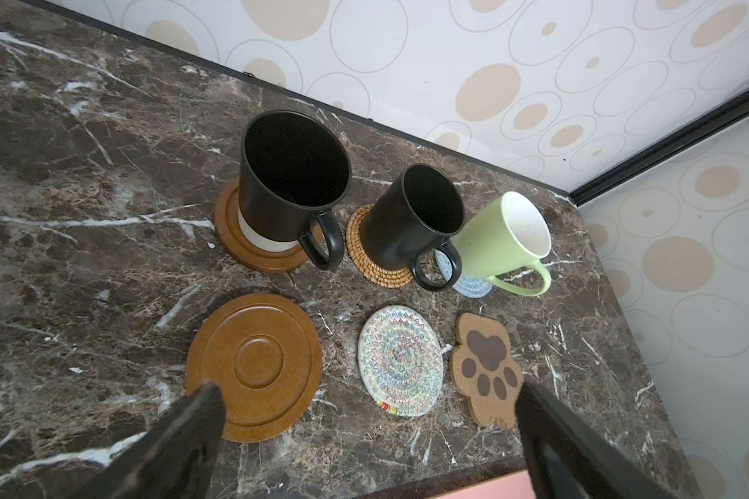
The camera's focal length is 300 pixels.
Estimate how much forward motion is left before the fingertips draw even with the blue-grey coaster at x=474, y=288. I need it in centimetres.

The along-axis distance from the fingertips to the blue-grey coaster at x=474, y=288 works out to 28.0 cm.

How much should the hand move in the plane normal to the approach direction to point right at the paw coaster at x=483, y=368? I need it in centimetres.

The sideways and vertical offset from the gripper's axis to the paw coaster at x=483, y=368 is 14.2 cm to the right and 21.7 cm down.

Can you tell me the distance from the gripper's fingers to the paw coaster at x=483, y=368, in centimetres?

Right now, the paw coaster at x=483, y=368 is 32.5 cm from the gripper tips.

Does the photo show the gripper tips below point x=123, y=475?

No.

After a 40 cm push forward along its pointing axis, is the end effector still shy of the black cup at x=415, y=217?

no

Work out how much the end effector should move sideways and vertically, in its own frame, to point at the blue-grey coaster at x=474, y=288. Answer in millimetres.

The alignment correction needed for the blue-grey coaster at x=474, y=288 in gripper coordinates is 149 mm to the right and 167 mm down.

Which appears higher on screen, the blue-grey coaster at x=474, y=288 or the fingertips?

The blue-grey coaster at x=474, y=288 is higher in the picture.

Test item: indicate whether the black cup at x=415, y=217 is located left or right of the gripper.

Relative to my fingers, the black cup at x=415, y=217 is on my right.

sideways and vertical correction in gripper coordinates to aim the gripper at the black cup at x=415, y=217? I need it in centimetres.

To center the black cup at x=415, y=217 on the tool axis, the gripper moves 4.5 cm to the right and 2.7 cm down.

